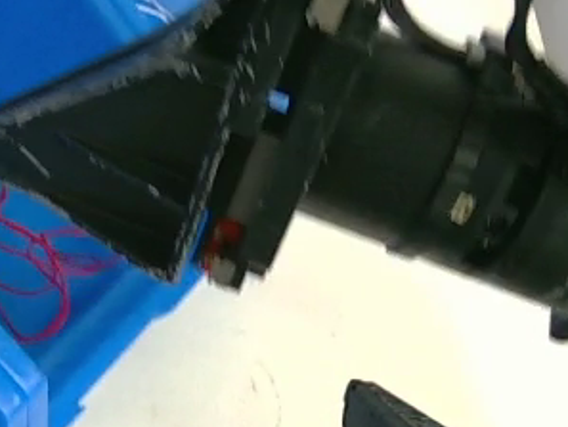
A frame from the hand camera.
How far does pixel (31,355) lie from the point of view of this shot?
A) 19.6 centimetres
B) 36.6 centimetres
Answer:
B) 36.6 centimetres
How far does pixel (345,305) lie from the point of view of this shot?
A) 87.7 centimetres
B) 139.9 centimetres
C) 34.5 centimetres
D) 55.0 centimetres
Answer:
D) 55.0 centimetres
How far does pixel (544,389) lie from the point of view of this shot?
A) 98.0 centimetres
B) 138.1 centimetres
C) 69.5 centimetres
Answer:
C) 69.5 centimetres
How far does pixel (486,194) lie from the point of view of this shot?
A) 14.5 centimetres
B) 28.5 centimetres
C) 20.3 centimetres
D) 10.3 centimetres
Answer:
C) 20.3 centimetres
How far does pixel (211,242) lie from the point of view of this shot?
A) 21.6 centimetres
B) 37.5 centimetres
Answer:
A) 21.6 centimetres
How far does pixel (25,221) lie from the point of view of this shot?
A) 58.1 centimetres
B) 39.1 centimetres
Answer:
B) 39.1 centimetres
